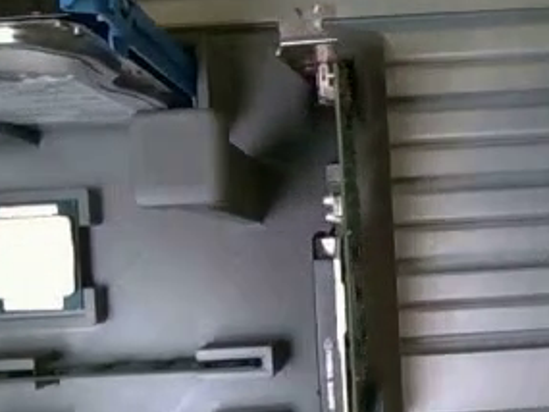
**Question:** Tell me the distance from the camera to point (x=476, y=27). I need it in mm.
**Answer:** about 370mm

**Question:** Tell me the distance from the camera to point (x=501, y=151). I need it in mm.
**Answer:** about 365mm

**Question:** Tell me the distance from the camera to point (x=472, y=258). I need it in mm.
**Answer:** about 365mm

**Question:** Tell me the distance from the camera to point (x=467, y=387). I need it in mm.
**Answer:** about 361mm

